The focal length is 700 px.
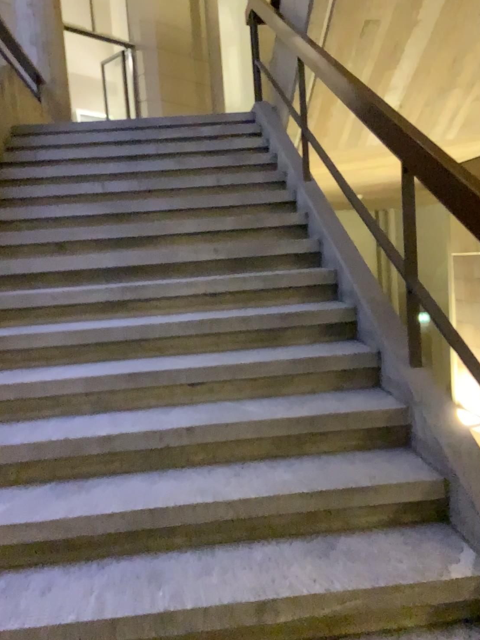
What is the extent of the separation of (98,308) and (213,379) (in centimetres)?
78

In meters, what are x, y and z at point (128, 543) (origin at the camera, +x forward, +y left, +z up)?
(2.10, 0.34, -0.68)

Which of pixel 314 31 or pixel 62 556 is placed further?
pixel 314 31

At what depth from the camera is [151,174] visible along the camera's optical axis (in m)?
4.69

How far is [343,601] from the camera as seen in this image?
1791 mm

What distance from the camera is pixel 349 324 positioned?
3143 millimetres

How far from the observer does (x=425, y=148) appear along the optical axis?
2.24 m

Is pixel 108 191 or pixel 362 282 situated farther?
pixel 108 191

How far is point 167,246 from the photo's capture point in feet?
12.2

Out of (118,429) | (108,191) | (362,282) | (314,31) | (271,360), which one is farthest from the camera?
(314,31)

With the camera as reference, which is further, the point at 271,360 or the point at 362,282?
the point at 362,282

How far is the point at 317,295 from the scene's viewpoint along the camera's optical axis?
10.8 feet

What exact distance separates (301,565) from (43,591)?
2.30 feet

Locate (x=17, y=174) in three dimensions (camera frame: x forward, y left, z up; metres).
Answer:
(4.66, 1.48, 0.96)

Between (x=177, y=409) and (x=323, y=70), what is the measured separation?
165 centimetres

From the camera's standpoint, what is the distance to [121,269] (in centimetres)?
352

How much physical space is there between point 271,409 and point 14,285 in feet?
5.19

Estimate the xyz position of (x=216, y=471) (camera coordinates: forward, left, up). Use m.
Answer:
(2.31, 0.08, -0.50)

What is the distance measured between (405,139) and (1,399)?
5.76 feet

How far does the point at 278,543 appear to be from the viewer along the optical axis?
2.07 metres

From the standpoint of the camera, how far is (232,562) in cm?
196

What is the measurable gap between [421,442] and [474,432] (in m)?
0.31

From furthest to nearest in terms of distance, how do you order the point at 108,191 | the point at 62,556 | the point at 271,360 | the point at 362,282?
the point at 108,191 → the point at 362,282 → the point at 271,360 → the point at 62,556
